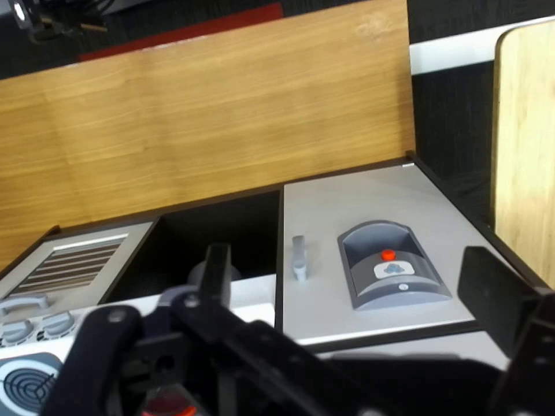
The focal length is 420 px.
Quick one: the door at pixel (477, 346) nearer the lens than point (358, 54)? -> yes
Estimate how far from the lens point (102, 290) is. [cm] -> roughly 70.7 cm
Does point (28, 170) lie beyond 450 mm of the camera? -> yes
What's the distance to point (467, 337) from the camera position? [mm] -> roughly 418 mm
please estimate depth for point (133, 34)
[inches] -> roughly 46.4 in
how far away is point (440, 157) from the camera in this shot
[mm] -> roughly 1314 mm
